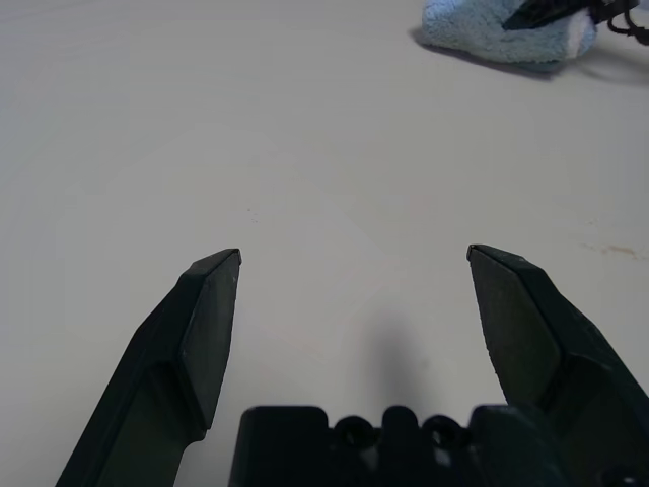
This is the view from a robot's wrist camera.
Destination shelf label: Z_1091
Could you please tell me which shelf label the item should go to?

The item should go to the shelf labelled Z_1091.

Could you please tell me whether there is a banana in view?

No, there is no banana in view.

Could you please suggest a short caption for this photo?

Open gripper above a pale surface

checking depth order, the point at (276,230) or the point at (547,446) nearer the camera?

point at (547,446)

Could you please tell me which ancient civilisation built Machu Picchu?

Machu Picchu was built by the Inca civilisation.

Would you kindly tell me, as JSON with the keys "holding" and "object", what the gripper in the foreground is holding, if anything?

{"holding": false, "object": null}

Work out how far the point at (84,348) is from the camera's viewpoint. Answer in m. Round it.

0.15

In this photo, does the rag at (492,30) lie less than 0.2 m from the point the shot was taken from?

No.

